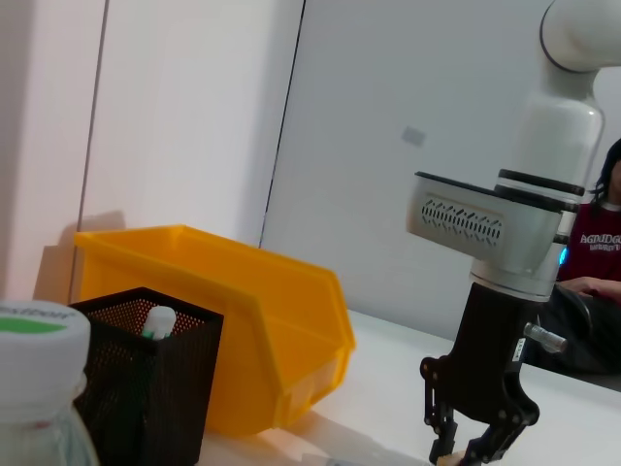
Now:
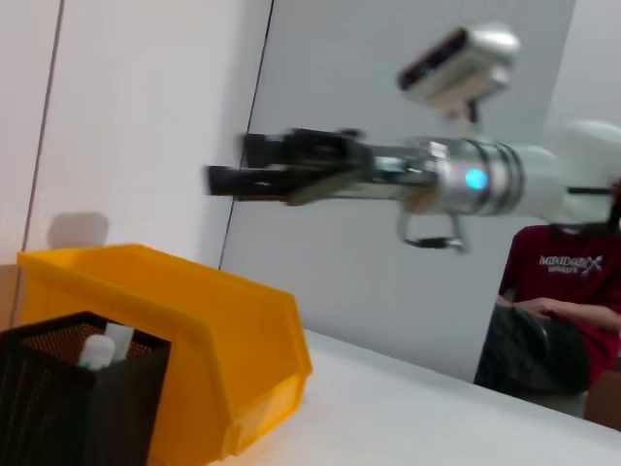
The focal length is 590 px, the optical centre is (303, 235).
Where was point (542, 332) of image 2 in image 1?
[585, 311]
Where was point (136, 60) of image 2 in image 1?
[178, 45]
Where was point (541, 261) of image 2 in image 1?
[583, 240]
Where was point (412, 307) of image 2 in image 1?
[452, 284]
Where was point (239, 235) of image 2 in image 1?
[278, 216]
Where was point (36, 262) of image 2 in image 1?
[91, 242]
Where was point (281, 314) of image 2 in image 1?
[325, 289]
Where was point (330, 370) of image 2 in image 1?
[372, 346]
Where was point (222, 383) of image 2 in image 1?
[273, 354]
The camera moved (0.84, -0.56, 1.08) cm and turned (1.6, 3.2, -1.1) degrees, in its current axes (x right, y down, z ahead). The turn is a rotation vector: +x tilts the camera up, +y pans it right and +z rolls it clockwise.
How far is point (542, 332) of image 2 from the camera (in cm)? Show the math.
In image 1: (585, 311)
Lens distortion: small
Corrected for the turn = (585, 311) rotated by (-1.6, -3.2, 1.1) degrees = (545, 331)
Disparity in x = 545 − 542 = 3 px, too small to triangulate
Estimated depth ≈ 172.5 cm
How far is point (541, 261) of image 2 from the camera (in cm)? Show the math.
In image 1: (583, 240)
Lens distortion: small
Corrected for the turn = (583, 240) rotated by (-1.6, -3.2, 1.1) degrees = (544, 261)
Disparity in x = 544 − 541 = 3 px, too small to triangulate
Estimated depth ≈ 202.0 cm
